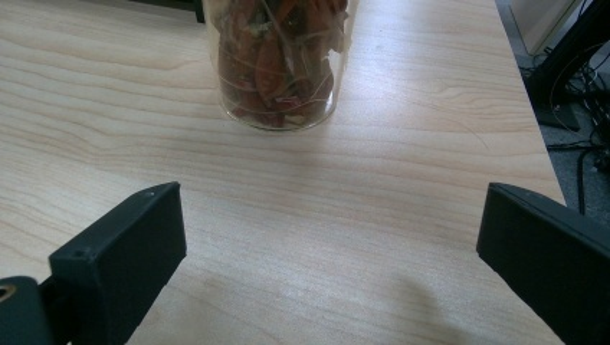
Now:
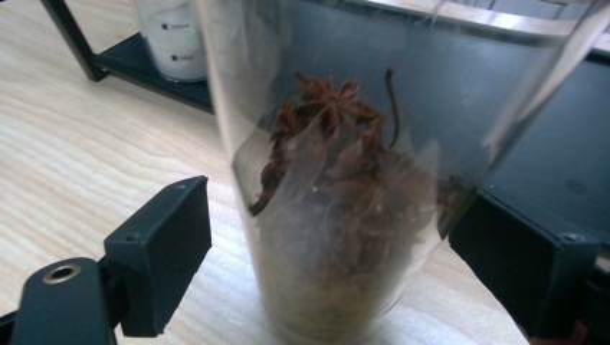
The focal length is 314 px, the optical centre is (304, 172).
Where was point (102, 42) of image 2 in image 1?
out of view
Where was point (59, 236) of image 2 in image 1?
out of view
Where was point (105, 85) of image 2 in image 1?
out of view
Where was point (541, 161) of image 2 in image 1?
out of view
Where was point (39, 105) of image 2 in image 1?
out of view
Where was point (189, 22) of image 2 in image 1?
out of view
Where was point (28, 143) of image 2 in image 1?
out of view
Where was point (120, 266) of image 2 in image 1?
on the gripper
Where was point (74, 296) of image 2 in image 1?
on the gripper
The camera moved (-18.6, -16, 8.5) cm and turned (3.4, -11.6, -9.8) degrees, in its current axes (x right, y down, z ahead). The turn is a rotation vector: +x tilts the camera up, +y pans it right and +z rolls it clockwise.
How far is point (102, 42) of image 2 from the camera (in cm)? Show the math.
In image 1: out of view, so can't triangulate
Estimated depth ≈ 28.1 cm
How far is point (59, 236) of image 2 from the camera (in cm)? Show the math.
In image 1: out of view, so can't triangulate
Estimated depth ≈ 15.6 cm
